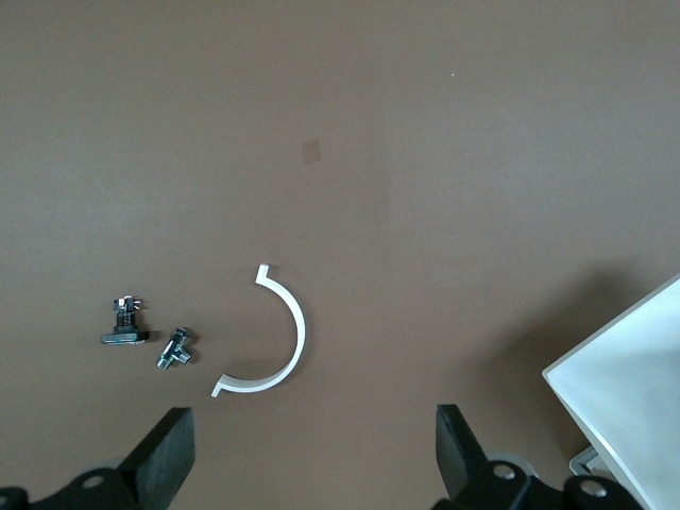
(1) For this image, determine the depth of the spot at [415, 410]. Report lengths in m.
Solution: 0.577
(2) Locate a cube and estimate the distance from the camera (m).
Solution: Not in this picture.
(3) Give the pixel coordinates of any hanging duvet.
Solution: Hanging duvet not found.
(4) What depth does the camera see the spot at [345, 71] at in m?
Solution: 0.544
